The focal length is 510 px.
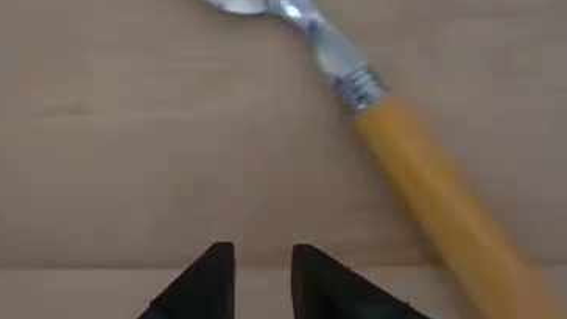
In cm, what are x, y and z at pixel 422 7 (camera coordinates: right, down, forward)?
(4.0, -4.4, 15.5)

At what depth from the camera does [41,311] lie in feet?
0.579

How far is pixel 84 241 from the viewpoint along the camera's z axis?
0.175 metres

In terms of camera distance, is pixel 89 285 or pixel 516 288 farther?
pixel 89 285

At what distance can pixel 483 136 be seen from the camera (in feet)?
0.502

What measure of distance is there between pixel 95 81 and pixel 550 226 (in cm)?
15.0

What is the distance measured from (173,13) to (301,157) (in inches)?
2.54

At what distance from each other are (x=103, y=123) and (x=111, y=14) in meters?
0.037

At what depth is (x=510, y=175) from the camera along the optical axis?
6.01 inches

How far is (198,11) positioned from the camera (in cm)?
16.7

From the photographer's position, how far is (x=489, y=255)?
0.144 m

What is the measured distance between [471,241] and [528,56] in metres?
0.055

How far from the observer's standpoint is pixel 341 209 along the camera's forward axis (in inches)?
6.55

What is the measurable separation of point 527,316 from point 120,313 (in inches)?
5.11

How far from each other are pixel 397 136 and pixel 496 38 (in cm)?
4.0

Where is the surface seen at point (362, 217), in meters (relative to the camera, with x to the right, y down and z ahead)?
(0.025, 0.019, 0.165)

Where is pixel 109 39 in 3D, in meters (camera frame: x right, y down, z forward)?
(-0.060, -0.041, 0.170)

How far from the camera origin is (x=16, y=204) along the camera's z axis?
174 millimetres

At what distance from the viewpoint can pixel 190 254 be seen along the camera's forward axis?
0.173 m
